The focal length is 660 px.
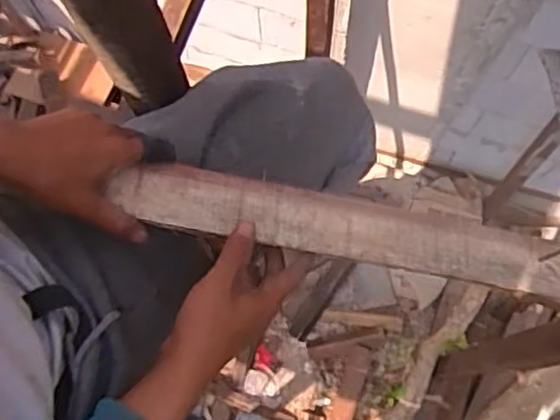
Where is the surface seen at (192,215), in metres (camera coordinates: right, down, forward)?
(-0.073, 0.005, 0.551)

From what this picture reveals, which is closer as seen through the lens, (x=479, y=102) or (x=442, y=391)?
(x=479, y=102)

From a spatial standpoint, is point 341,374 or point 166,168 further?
point 341,374

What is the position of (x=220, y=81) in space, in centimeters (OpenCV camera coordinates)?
(-6.0, -12.9, 65.9)

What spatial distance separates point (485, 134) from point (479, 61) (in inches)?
16.83

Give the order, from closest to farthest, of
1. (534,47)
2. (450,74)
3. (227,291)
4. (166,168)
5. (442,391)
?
(227,291), (166,168), (534,47), (450,74), (442,391)

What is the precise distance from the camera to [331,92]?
2.145 feet

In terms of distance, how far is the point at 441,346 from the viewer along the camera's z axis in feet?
6.752

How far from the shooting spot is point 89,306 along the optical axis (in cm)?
54.0

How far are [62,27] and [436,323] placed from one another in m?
1.709

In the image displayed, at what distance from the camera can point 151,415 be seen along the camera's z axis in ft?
1.503

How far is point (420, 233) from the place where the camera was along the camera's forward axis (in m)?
0.603

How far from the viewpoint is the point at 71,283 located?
1.787 ft

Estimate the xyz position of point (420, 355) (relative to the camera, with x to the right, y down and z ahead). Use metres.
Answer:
(0.444, 0.460, 2.106)

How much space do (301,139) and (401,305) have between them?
182.0 centimetres

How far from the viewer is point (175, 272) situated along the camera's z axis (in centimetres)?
61.7

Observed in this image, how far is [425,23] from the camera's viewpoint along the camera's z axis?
5.574 ft

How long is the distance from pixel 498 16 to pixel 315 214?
3.967ft

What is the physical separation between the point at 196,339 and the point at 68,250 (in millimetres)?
156

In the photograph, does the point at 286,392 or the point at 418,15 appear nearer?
the point at 418,15

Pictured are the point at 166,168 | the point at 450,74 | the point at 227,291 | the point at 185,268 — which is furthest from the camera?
the point at 450,74

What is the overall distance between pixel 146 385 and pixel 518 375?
200.6cm

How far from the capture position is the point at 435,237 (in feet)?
1.981
